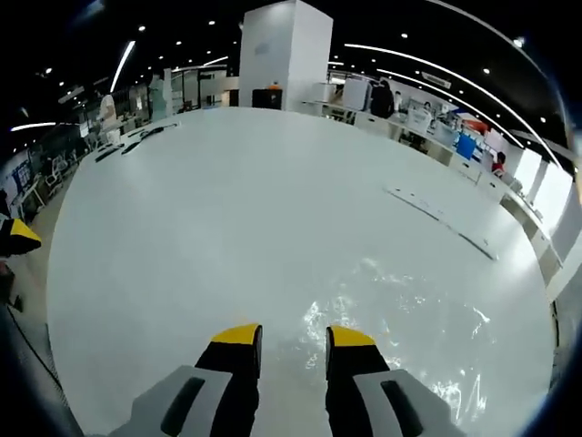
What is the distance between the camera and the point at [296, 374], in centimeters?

Around 11.6 cm.

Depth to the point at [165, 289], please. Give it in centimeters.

Estimated at 15.4 cm.

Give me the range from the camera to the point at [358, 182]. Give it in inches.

13.6 in, roughly.

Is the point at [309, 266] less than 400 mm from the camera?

yes

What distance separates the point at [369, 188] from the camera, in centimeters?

33.3 cm, roughly.

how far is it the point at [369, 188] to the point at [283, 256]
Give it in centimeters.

Close to 23.3 cm.

